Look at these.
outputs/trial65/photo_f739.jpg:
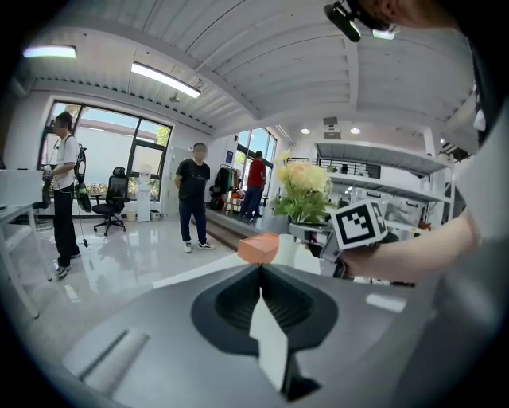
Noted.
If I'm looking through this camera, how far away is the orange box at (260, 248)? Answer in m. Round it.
The camera is 0.5 m from the orange box at (260, 248).

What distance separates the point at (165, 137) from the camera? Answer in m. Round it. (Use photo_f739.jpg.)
Approximately 2.6 m.

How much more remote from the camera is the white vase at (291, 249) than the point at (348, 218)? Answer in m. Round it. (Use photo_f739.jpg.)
Around 0.1 m deeper.

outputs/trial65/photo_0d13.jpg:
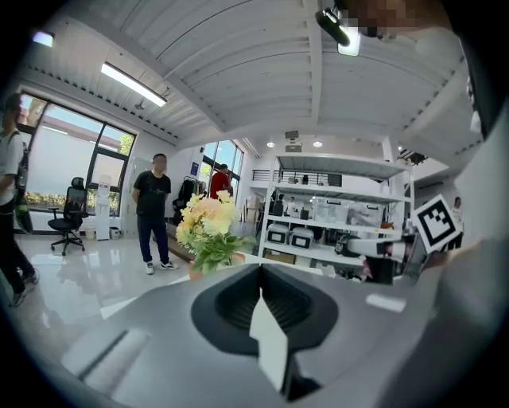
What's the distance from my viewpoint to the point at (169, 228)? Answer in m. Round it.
3.0 m, roughly.

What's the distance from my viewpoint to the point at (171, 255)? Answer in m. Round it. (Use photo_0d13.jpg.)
About 1.9 m.

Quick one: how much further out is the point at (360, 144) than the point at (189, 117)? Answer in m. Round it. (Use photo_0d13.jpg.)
2.5 m.

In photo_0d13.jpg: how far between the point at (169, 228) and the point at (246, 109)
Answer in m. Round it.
It comes to 3.5 m.

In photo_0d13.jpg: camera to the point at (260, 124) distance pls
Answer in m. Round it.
Roughly 2.1 m from the viewpoint.

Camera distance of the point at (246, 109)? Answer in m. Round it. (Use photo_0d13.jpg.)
I'd say 1.9 m.

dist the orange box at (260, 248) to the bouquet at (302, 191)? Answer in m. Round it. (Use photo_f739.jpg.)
Estimated: 0.3 m.

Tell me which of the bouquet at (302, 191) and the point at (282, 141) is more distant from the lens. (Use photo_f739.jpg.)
The point at (282, 141), it's more distant.

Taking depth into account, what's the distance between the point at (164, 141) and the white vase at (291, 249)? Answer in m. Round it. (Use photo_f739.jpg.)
Just about 4.0 m.

